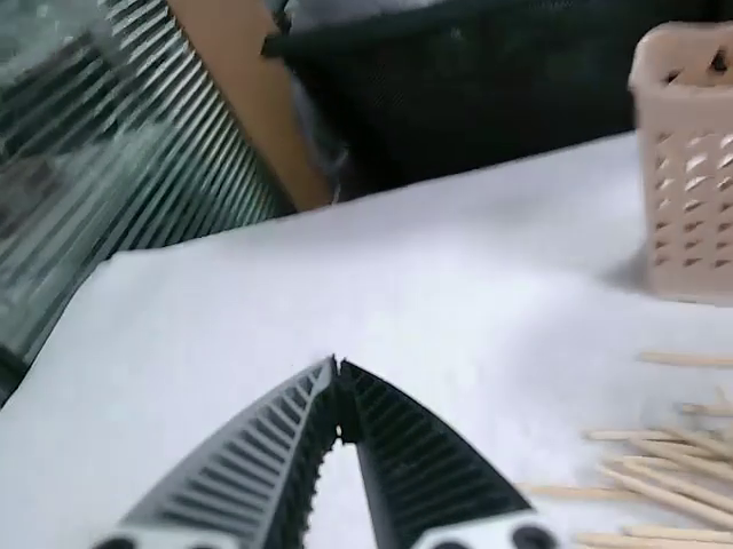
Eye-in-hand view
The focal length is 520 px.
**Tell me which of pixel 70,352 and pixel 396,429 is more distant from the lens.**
pixel 70,352

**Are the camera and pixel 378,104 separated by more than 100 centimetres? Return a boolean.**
False

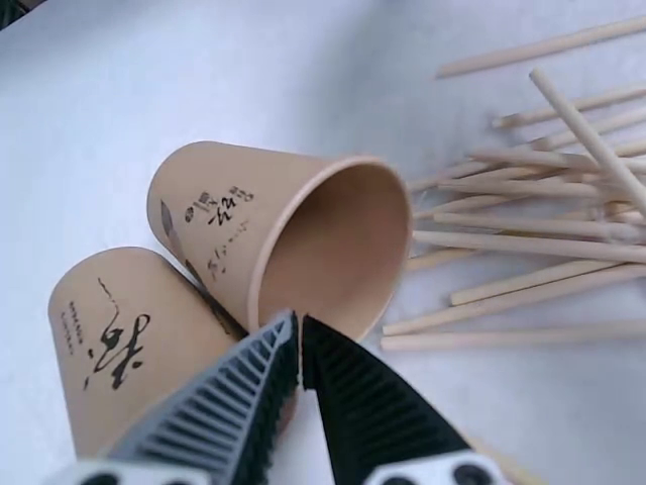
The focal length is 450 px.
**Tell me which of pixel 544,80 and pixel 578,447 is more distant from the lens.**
pixel 544,80

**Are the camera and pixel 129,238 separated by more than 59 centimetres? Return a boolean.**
False

